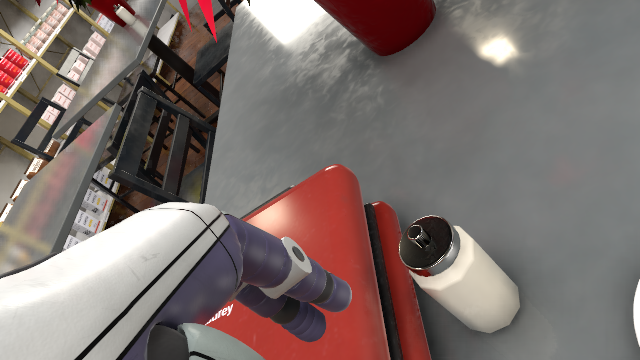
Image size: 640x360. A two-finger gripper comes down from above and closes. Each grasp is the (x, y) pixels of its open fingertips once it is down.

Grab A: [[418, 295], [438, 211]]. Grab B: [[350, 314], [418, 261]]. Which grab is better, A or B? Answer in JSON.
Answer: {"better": "A", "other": "finger_hits_object"}

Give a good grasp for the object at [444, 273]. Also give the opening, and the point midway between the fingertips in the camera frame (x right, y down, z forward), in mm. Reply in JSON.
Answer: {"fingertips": [[405, 287], [469, 221]], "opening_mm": 66, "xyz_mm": [84, 53, 345]}

